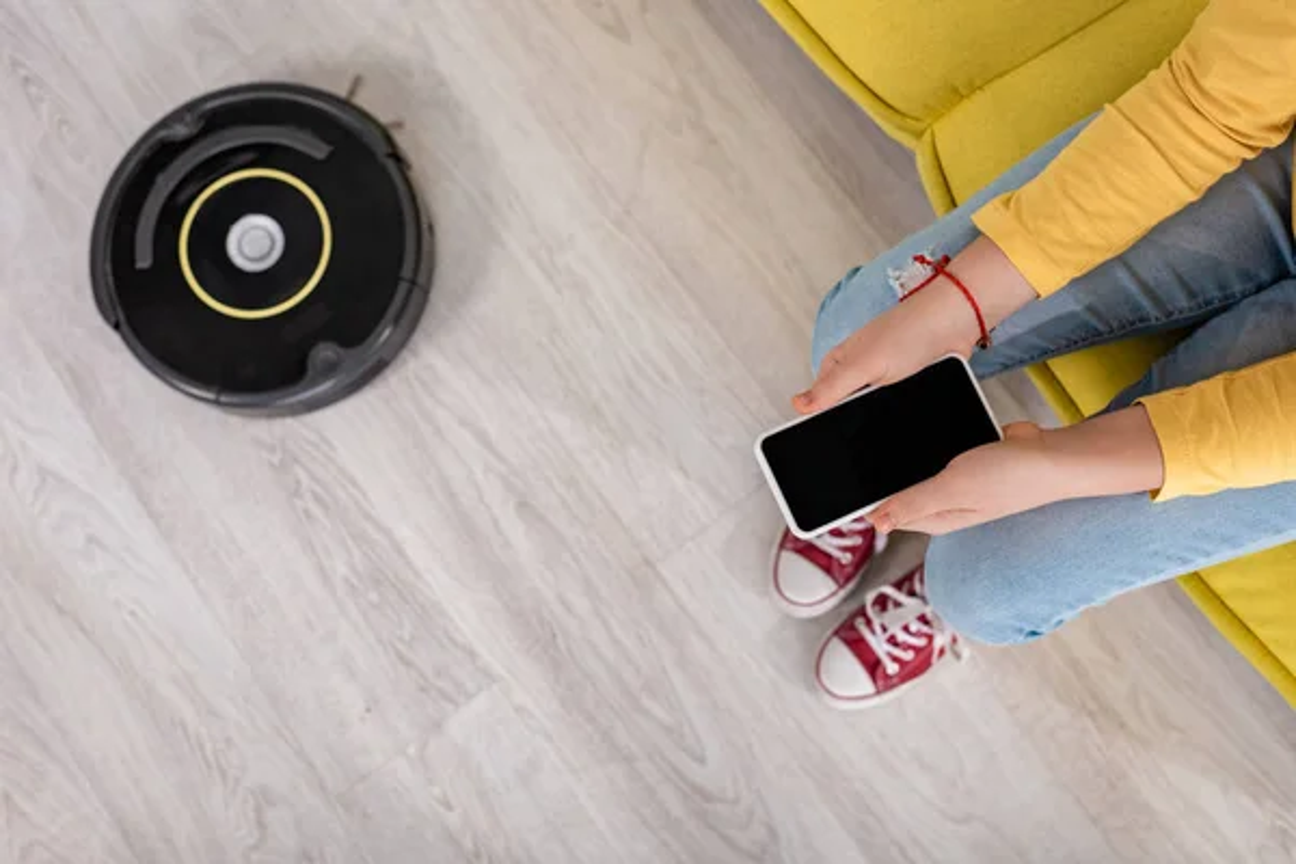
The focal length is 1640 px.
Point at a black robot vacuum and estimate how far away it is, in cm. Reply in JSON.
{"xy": [264, 249], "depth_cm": 154.0}
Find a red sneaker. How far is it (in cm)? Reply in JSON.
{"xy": [884, 646], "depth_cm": 151.8}
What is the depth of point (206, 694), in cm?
154.5
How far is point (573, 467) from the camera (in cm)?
157.4
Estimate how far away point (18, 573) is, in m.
1.564
